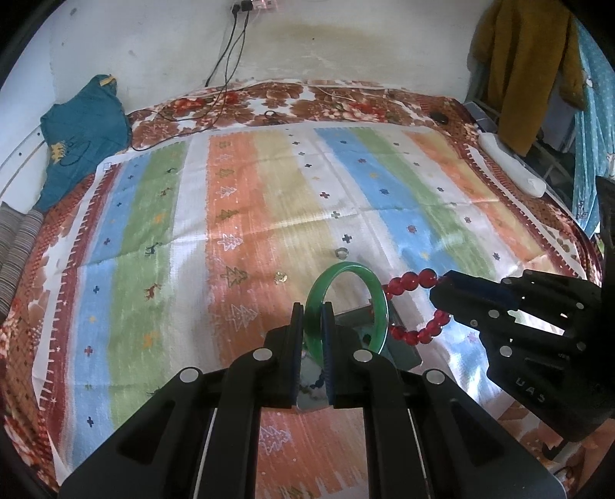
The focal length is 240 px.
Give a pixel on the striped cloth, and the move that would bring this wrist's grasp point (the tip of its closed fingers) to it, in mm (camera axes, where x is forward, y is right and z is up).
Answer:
(245, 199), offset (309, -128, 141)

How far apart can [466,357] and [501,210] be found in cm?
51.4

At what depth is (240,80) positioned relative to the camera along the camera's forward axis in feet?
2.43

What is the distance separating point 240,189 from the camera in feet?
1.49

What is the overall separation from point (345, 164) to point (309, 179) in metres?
0.12

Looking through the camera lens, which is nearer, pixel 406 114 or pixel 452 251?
pixel 452 251

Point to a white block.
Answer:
[511, 164]

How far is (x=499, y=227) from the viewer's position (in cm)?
47.8

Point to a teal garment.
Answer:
(82, 130)

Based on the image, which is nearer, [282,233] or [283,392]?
[283,392]

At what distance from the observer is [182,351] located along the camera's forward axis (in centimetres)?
25.3

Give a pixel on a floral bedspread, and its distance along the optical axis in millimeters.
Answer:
[269,103], 723 millimeters

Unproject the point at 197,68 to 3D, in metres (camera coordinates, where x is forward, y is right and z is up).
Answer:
(0.636, -0.453, 0.735)

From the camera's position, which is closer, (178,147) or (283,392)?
(283,392)

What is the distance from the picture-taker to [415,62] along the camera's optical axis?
0.77 m

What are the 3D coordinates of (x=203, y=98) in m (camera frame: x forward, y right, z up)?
(0.714, -0.427, 0.613)

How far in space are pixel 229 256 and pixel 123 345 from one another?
223 millimetres

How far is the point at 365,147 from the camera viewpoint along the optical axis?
622 mm

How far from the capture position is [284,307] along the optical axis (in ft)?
1.05

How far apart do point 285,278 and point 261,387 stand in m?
0.28

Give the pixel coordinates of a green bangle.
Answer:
(369,283)

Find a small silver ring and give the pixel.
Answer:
(341,251)

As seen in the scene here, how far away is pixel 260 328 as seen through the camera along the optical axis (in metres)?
0.29
